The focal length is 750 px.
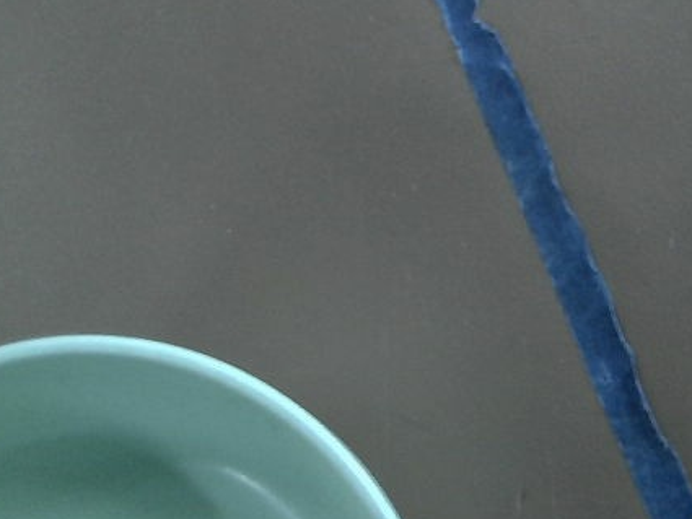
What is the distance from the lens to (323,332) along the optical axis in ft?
0.578

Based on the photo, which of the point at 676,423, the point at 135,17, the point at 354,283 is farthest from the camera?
the point at 135,17

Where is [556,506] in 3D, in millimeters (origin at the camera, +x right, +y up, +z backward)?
(44, -52, -157)

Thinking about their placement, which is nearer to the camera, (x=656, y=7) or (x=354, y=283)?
(x=656, y=7)

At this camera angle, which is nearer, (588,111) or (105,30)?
(588,111)

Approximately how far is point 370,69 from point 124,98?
67mm

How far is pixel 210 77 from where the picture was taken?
0.618 feet

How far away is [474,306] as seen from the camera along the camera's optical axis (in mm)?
164

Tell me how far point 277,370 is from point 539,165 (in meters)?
0.077

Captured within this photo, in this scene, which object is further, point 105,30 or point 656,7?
point 105,30

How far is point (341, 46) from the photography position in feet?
0.580

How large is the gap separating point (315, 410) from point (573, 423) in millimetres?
59

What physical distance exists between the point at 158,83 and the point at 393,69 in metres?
0.062

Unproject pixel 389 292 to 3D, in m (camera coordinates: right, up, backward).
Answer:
(0.010, -0.007, -0.171)

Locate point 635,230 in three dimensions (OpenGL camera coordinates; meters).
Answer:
(0.060, 0.006, -0.153)

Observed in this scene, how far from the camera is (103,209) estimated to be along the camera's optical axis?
0.198 m

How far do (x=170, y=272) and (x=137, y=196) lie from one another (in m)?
0.022

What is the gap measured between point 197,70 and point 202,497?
0.341ft

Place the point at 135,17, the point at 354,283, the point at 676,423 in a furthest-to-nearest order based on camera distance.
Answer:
the point at 135,17 → the point at 354,283 → the point at 676,423

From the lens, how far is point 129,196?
0.196m

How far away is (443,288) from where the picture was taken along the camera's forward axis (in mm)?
167

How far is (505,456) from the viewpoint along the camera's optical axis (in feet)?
0.527

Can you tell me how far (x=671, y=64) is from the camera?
152mm
